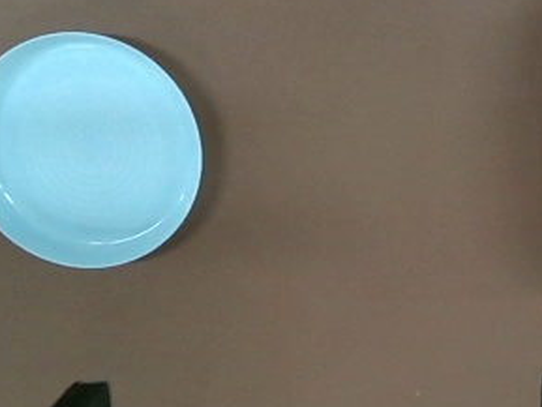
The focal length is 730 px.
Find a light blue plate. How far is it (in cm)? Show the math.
Pixel: (81, 137)
Edges: (0, 231), (162, 69)
Size in the image = √((162 − 0)² + (231 − 69)²) = 229 px
True size ≈ 18.5 cm
Distance from the camera = focal length × true size / size in the image = 730 × 18.5 / 229 = 59.0 cm
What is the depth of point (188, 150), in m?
0.559
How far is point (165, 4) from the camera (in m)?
0.549
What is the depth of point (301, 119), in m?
0.564
